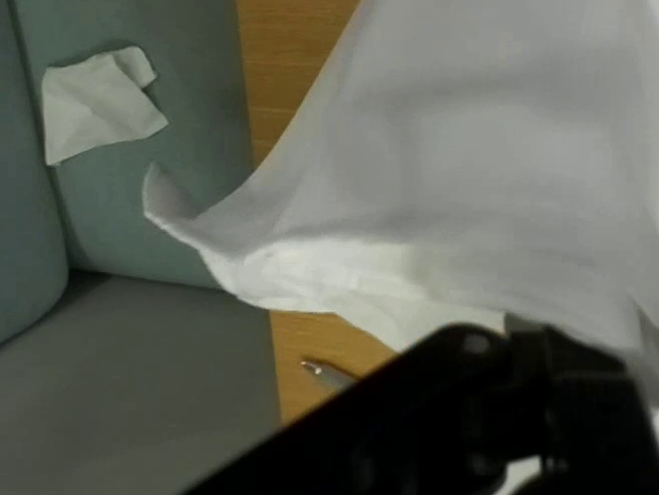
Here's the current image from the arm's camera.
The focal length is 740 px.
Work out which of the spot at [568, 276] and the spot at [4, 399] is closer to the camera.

The spot at [568, 276]

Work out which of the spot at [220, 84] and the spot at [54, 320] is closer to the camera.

The spot at [220, 84]

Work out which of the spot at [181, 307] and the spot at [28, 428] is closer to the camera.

The spot at [28, 428]

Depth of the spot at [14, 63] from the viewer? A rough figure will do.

Around 981 mm

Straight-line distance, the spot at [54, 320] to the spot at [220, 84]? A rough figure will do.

Around 434 mm

